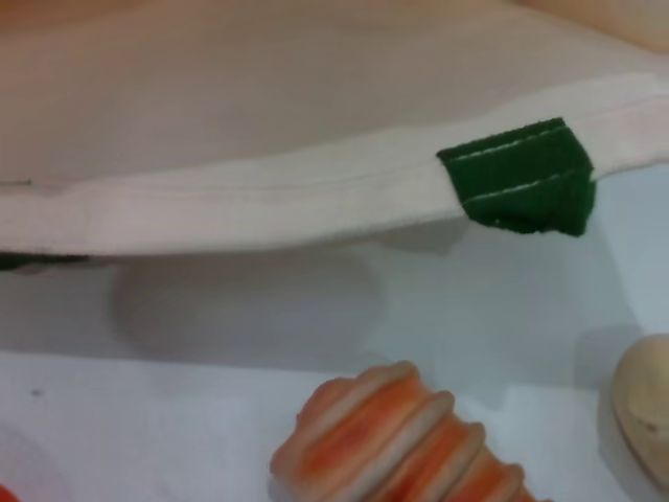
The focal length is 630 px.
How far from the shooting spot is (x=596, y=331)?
0.301 metres

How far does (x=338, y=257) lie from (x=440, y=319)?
5.8cm

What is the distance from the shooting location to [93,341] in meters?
0.284

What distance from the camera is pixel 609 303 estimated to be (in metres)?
0.309

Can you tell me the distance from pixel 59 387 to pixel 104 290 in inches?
1.92

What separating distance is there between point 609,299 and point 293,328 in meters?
0.154

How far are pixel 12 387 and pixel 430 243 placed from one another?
0.199 meters

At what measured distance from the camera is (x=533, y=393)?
281 millimetres

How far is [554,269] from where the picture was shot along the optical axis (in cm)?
31.6

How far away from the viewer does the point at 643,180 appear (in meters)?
0.358

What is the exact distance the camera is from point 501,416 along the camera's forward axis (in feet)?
0.900

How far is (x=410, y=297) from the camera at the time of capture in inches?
11.86

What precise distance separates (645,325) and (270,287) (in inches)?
7.07

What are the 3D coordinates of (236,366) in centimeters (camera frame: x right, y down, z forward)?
(-4.7, 5.1, 28.3)

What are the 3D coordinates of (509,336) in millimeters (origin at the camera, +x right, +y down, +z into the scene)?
(78, 39, 295)

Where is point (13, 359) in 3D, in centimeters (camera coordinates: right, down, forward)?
(-14.2, 4.6, 27.7)

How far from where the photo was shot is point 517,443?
269mm

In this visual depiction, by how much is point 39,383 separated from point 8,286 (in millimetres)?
53
